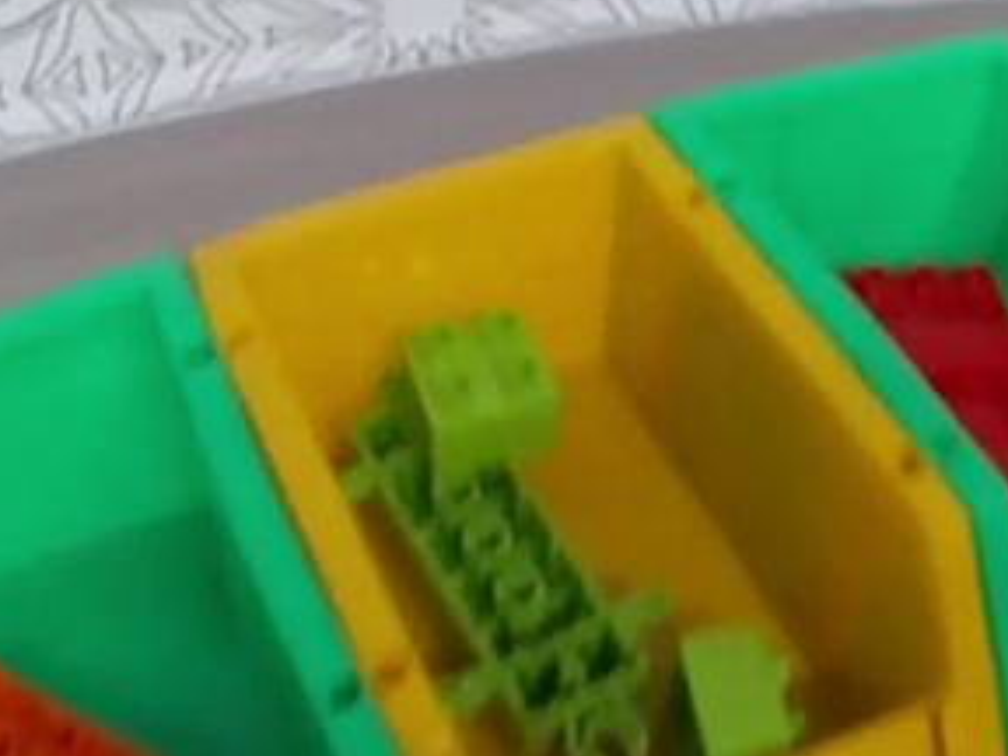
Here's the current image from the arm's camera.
If a slot were just wide enough for the yellow bin at x=729, y=474 to pass through, could the lime green studded plastic brick at x=477, y=379 pass through it too?
[A] yes
[B] no
[A] yes
In a smallest-to-largest lineup, would putting the yellow bin at x=729, y=474 after the lime green studded plastic brick at x=477, y=379 be a mistake?
[A] yes
[B] no
[B] no
